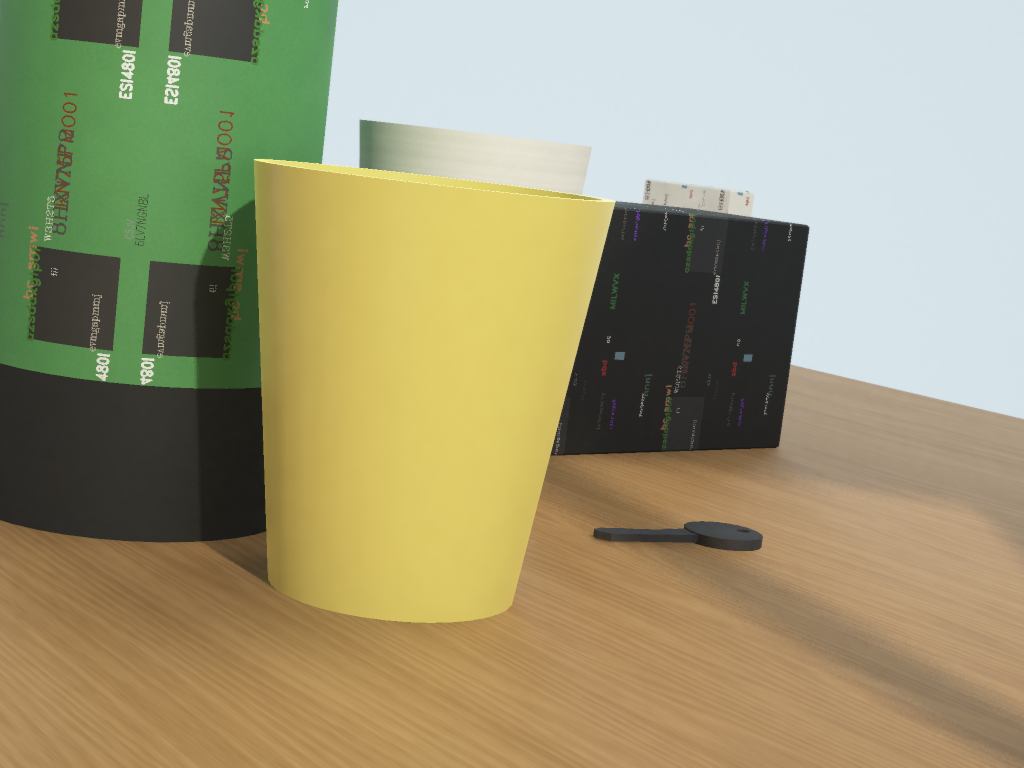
Prompt: Which is nearer in depth, the key near column 691, row 534 or the cup near column 412, row 380?
Response: the cup

Prompt: How far is point column 27, row 405 from me, looking through this camera?
Response: 43.2 centimeters

Prompt: Measure how far the cup near column 412, row 380 and point column 269, row 450 are from each other.
Response: 4.6 centimeters

